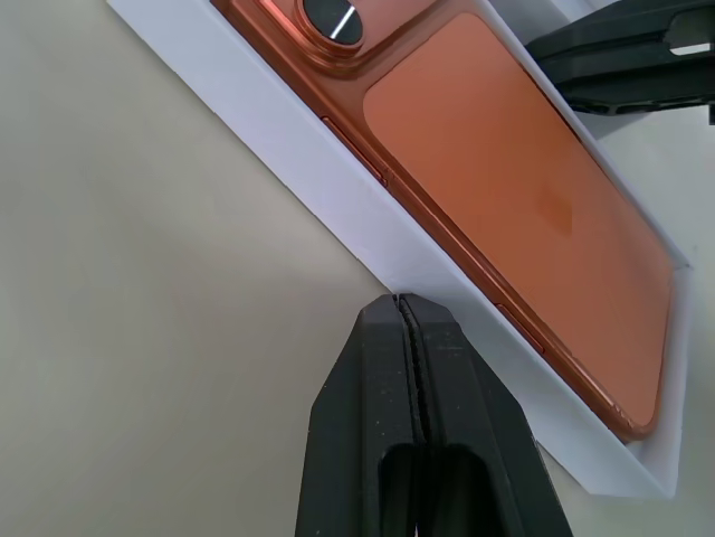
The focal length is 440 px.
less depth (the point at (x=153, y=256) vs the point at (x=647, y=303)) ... The point at (x=153, y=256).
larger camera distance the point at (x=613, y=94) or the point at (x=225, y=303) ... The point at (x=613, y=94).
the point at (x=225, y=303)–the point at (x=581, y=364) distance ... 0.078 m.
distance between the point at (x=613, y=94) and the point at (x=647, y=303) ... 0.066 m.
